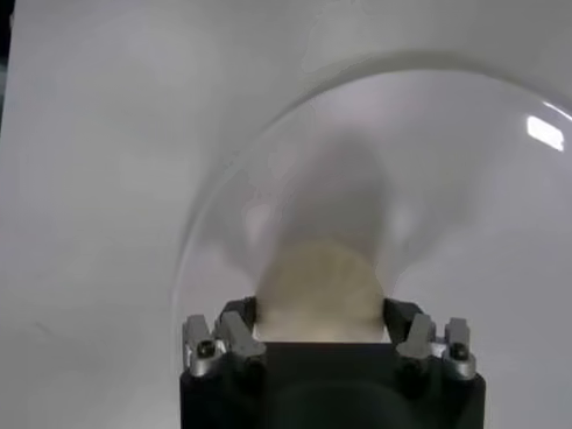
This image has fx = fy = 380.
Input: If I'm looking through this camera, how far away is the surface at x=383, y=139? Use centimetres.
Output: 24.5 cm
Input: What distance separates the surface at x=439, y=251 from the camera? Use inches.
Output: 9.9 in
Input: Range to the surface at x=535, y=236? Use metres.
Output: 0.248 m
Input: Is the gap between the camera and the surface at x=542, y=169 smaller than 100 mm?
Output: no
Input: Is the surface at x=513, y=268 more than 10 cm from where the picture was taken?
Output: yes
